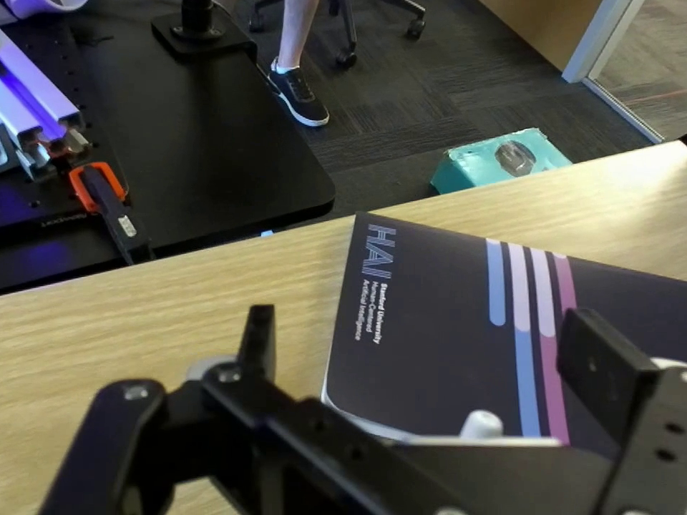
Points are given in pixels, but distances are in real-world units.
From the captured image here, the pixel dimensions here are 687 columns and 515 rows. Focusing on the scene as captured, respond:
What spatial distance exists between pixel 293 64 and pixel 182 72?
4.244 ft

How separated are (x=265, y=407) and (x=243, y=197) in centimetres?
32.6

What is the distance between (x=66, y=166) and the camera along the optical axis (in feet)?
1.244

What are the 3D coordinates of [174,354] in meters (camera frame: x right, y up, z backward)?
(-0.083, -0.048, -0.254)

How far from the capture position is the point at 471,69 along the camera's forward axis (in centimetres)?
208.8

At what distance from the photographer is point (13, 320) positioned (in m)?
0.252

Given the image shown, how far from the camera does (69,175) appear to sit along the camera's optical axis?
369 millimetres

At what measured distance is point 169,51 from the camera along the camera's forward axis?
0.517 meters

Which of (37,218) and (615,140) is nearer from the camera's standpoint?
(37,218)

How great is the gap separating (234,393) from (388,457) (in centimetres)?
3.9

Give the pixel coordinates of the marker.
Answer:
[480,424]

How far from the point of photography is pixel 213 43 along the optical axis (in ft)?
1.724

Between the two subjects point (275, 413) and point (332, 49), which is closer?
point (275, 413)

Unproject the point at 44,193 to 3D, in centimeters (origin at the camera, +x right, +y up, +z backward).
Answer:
(-21.2, 4.5, -36.4)

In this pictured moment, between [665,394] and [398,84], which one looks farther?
[398,84]

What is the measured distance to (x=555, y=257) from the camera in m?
0.323

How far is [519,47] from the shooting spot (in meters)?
2.260

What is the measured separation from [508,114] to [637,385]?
1.961m
